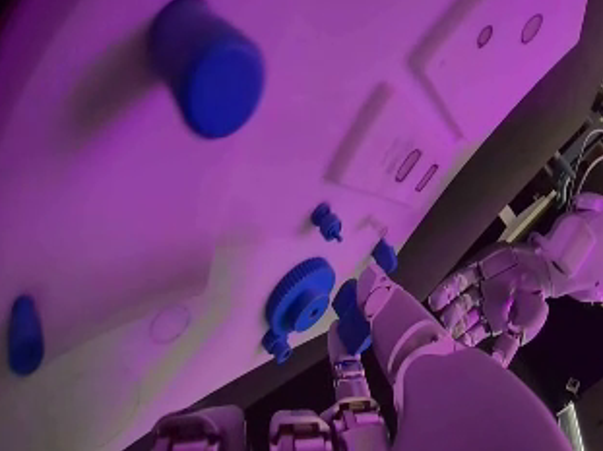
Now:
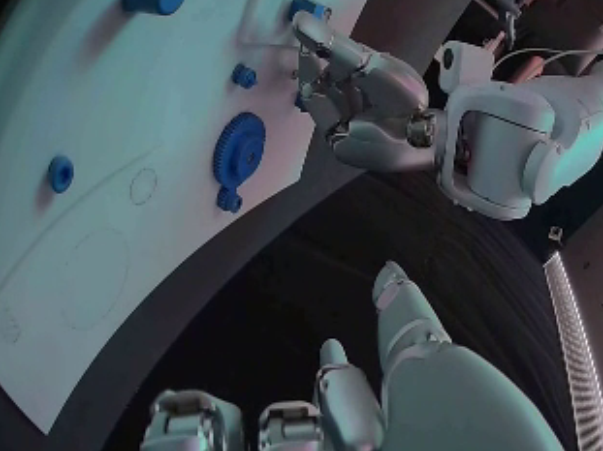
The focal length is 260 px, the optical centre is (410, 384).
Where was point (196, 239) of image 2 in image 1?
[231, 373]
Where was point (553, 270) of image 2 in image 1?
[567, 420]
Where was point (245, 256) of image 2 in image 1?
[279, 381]
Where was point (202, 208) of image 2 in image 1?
[244, 346]
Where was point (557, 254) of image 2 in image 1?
[572, 405]
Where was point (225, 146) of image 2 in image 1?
[288, 291]
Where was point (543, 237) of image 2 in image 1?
[561, 387]
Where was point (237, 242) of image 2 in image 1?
[274, 371]
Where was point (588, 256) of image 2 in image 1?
[602, 413]
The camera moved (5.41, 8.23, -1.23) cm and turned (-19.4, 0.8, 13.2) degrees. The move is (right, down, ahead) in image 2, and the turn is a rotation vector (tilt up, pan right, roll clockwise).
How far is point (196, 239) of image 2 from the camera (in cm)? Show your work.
In image 1: (231, 373)
Lens distortion: too large to triangulate
Estimated depth ≈ 19.2 cm
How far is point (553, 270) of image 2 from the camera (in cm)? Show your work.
In image 1: (567, 420)
Lens distortion: too large to triangulate
Estimated depth ≈ 256.8 cm
